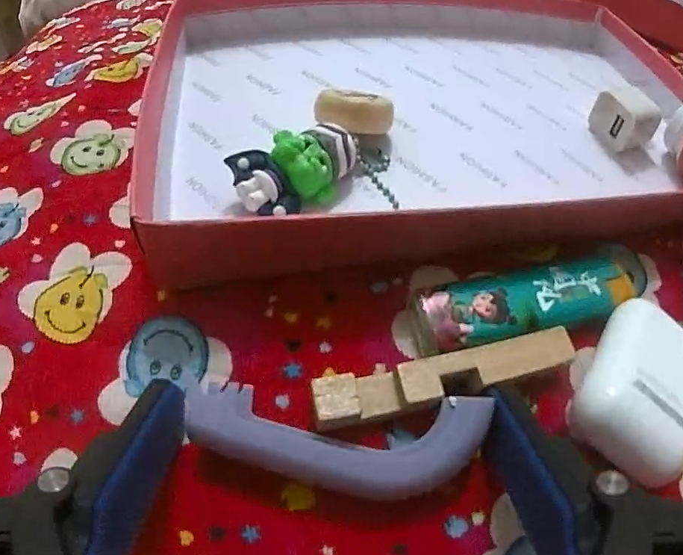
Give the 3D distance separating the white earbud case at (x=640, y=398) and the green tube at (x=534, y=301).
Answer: 4.4cm
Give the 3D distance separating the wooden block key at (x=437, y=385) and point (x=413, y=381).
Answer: 0.6cm
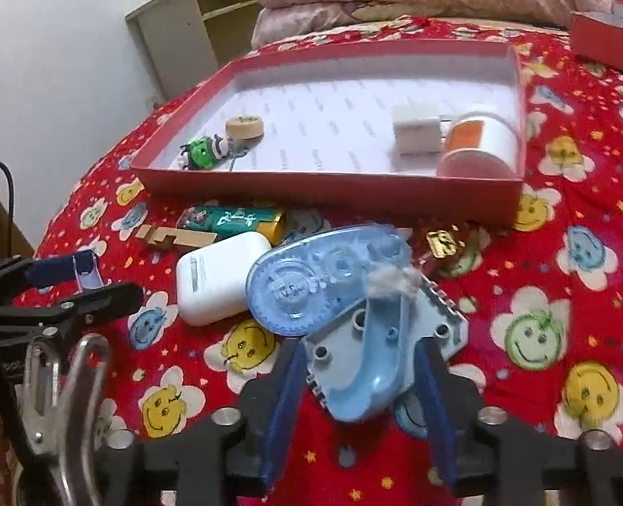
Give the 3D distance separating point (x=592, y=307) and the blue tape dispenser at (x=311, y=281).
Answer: 12.7cm
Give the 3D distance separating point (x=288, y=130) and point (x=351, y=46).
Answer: 10.5cm
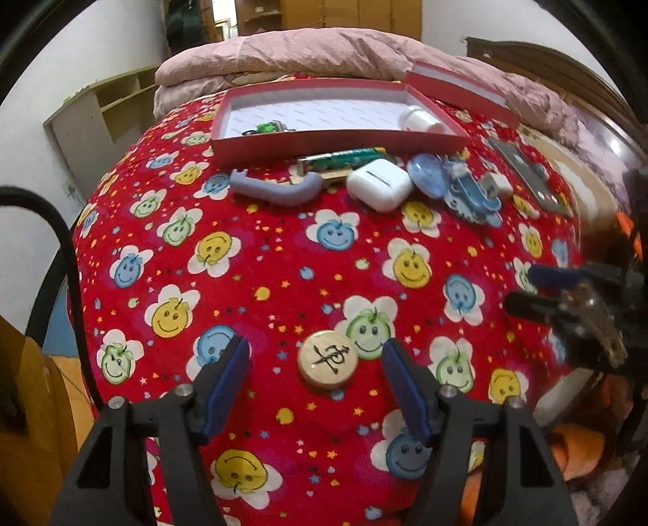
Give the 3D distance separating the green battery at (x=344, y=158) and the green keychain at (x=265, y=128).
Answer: 9.4cm
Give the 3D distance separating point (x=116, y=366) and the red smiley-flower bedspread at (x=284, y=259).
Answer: 13.7cm
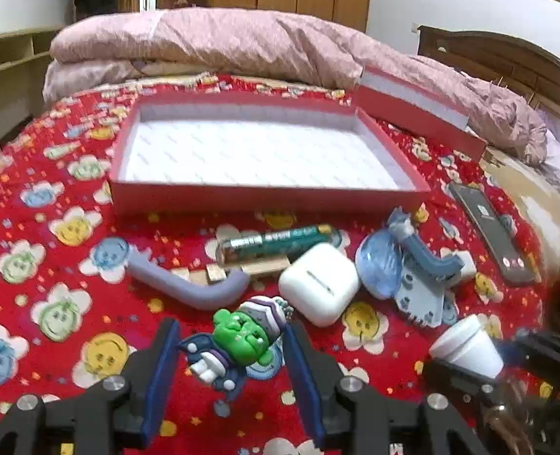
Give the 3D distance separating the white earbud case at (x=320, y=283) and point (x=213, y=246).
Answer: 7.8cm
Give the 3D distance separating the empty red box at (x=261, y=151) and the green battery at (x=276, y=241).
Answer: 13.8cm
